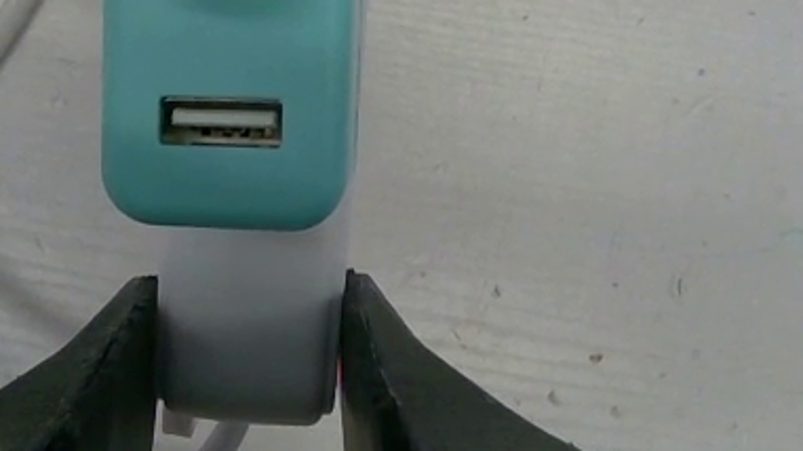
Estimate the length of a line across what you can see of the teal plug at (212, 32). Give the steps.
Actual span ≈ 3.2 cm
Edges: (103, 31), (358, 35)
Apparent span = √((358 − 103)² + (35 − 31)²) = 255 px
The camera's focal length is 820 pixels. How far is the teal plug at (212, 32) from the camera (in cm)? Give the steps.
Distance from the camera = focal length × actual span ÷ apparent span = 820 × 3.2 ÷ 255 = 10.3 cm
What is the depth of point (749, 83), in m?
0.216
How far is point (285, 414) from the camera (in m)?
0.133
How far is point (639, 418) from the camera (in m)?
0.218
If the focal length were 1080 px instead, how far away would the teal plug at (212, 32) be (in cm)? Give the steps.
Distance from the camera = focal length × actual span ÷ apparent span = 1080 × 3.2 ÷ 255 = 13.6 cm
